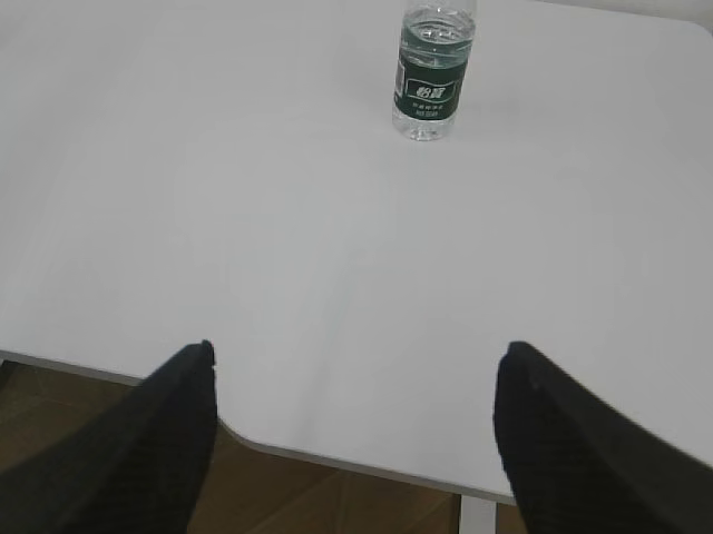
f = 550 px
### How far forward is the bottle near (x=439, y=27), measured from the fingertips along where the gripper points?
14.3 in

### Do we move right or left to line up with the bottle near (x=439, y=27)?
Right

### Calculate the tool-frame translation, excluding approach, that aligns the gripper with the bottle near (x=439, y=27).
Right: 2.9 in and up: 2.0 in

